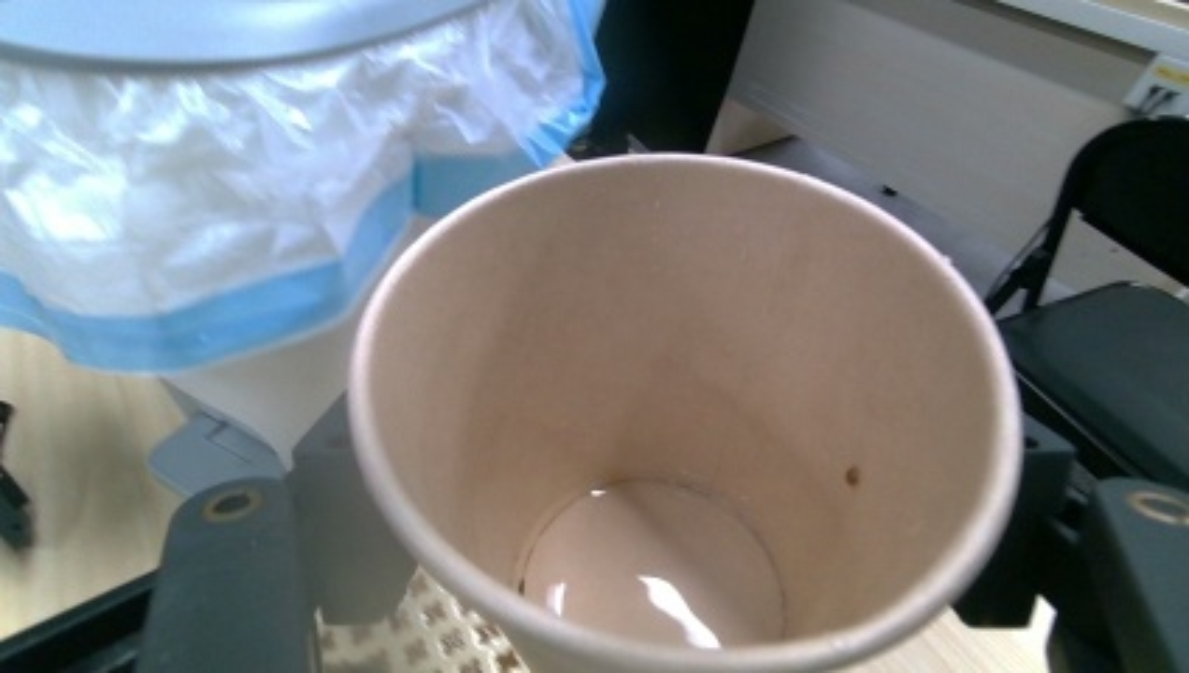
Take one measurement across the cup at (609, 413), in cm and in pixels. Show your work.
Real size ≈ 6.9 cm
Endpoints: (349, 413), (1019, 413)
Apparent size = 1019 - 349 = 670 px
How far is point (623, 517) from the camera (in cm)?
14.5
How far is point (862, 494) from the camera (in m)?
0.09
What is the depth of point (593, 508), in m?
0.15
